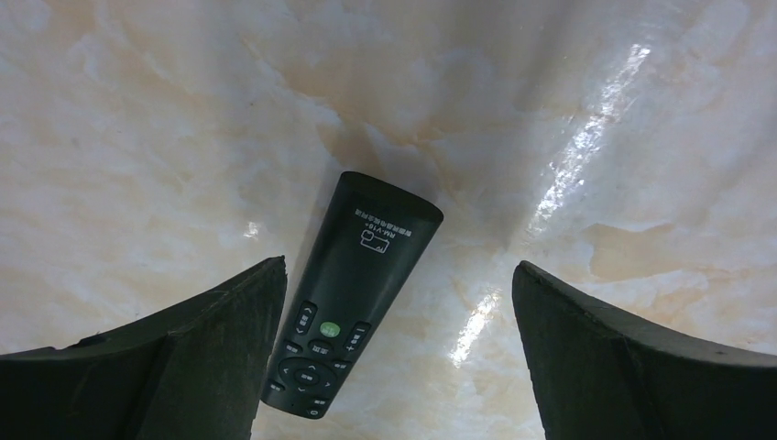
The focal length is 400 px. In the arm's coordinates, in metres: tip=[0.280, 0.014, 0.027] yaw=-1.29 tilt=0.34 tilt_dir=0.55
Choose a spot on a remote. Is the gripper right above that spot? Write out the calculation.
Remote: at (381, 222)
Where the gripper would land: (395, 268)
Error right in the picture ≈ -0.005 m
Error up in the picture ≈ 0.021 m
Picture right, in the arm's axes = (cos(yaw), sin(yaw)) = (cos(-1.29), sin(-1.29)) = (0.277, -0.961)
Picture up, in the arm's axes = (-sin(yaw), cos(yaw)) = (0.961, 0.277)
Move = error right × picture right + error up × picture up = -0.005 × (0.277, -0.961) + 0.021 × (0.961, 0.277) = (0.019, 0.011) m
Goal = tip + move = (0.280, 0.014) + (0.019, 0.011) = (0.299, 0.025) m
Length of the move = √(0.019² + 0.011²) = 0.022 m
Lined up (within 0.02 m)? 0.022 ≥ 0.02, so no
